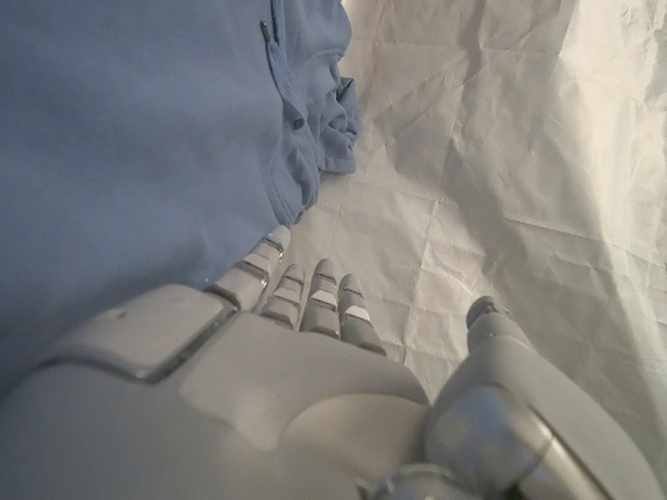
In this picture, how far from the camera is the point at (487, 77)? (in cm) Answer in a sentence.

Relative to the camera, the point at (487, 77) sits at a depth of 50.2 centimetres.

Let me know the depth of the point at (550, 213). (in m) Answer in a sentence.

The point at (550, 213) has a depth from the camera of 0.478 metres.

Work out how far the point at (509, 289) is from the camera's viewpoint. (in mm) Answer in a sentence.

The distance from the camera to the point at (509, 289) is 518 millimetres.

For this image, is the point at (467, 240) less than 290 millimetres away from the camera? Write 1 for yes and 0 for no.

0

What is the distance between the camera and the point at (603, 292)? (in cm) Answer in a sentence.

The camera sees the point at (603, 292) at a depth of 46.4 centimetres.

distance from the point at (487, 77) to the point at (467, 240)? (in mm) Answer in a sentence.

The point at (487, 77) and the point at (467, 240) are 249 millimetres apart.

